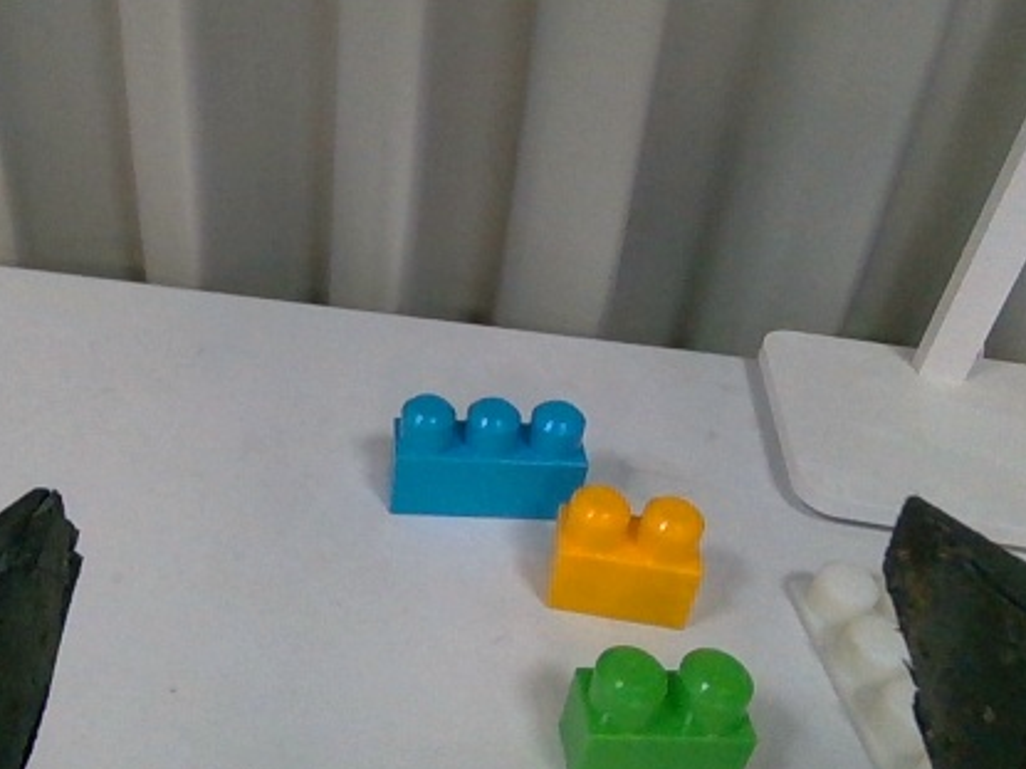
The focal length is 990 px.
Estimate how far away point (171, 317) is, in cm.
65.4
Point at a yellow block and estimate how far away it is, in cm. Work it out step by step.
Pixel: (626, 555)
Endpoints: (554, 543), (703, 567)
Span in the image = sqrt((703 - 554)^2 + (567 - 543)^2) = 151 px
Physical span ≈ 6.6 cm
Depth = focal length * physical span / span in the image = 990 * 6.6 / 151 = 43.3 cm
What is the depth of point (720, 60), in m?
0.644
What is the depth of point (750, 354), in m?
0.717
